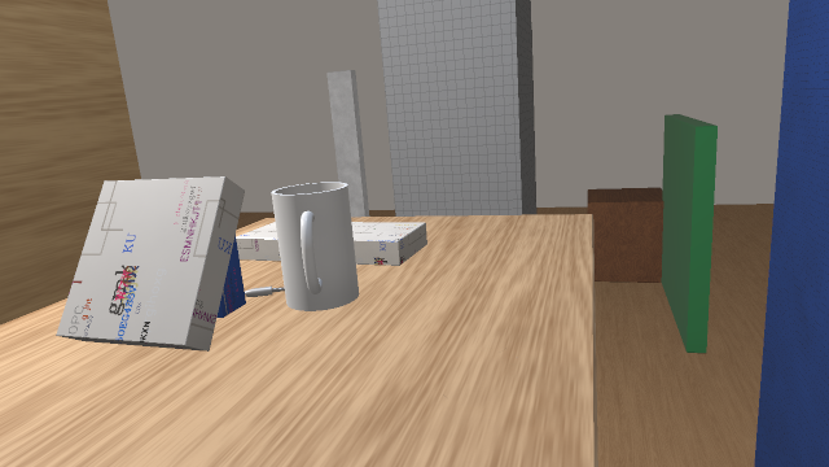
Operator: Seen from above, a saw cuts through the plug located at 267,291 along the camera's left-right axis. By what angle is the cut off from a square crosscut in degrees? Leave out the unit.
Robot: 82
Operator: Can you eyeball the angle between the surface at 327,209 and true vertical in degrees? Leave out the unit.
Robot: 0
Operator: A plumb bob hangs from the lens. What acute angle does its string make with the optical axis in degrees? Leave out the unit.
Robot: 77
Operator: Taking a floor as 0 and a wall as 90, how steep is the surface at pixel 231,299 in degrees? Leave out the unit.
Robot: 90
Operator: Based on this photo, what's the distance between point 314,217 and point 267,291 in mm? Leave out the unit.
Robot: 116
